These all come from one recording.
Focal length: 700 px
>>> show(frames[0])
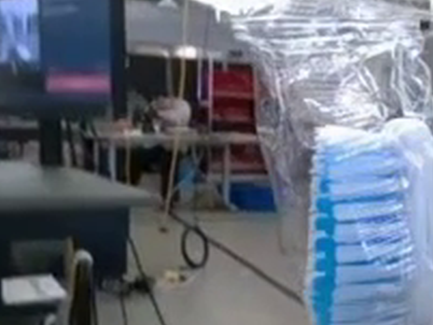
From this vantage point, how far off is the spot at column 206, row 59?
618 cm

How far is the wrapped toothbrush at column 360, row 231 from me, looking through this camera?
9 cm

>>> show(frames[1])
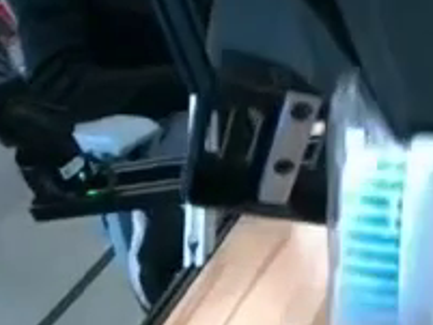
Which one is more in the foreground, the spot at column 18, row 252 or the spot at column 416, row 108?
The spot at column 416, row 108

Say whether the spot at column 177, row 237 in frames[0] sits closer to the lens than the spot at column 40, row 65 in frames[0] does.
No

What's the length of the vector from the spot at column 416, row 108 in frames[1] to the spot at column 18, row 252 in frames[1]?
299 cm

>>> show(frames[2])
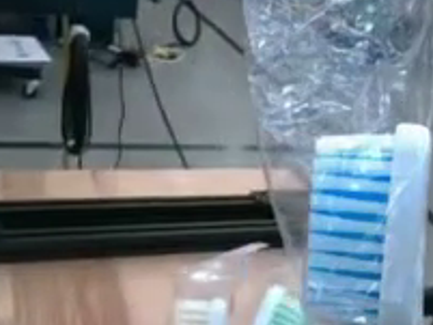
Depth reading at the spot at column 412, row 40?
10 cm

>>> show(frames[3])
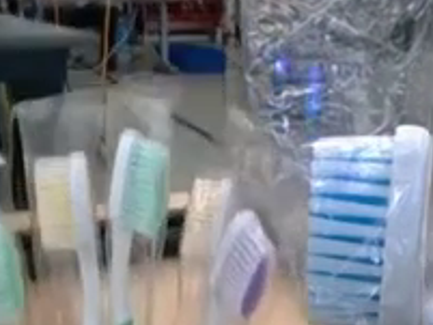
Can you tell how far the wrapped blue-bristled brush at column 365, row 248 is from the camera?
9 cm

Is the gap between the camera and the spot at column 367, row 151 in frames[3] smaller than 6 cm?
No

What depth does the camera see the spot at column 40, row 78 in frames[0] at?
103 cm

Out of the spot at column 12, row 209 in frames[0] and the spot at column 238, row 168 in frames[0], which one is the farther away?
The spot at column 238, row 168 in frames[0]

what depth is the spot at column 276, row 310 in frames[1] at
48 cm

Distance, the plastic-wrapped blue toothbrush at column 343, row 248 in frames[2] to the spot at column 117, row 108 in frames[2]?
336 cm

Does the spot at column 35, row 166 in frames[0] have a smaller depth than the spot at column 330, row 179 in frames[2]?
No

